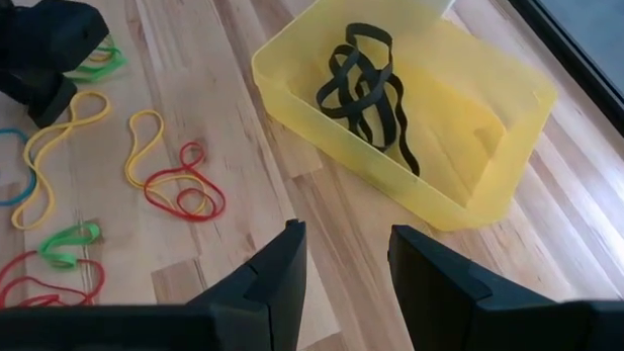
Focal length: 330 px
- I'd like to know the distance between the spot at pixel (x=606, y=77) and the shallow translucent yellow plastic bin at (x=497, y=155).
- 20.7 centimetres.
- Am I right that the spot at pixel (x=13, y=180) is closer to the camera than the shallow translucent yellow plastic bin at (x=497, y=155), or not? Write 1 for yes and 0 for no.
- 1
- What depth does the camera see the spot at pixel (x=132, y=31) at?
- 38.3 centimetres.
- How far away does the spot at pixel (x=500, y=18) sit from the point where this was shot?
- 46.1 centimetres.
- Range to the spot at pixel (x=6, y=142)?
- 31.2 centimetres.
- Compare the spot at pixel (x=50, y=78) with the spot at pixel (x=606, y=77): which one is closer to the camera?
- The spot at pixel (x=50, y=78).
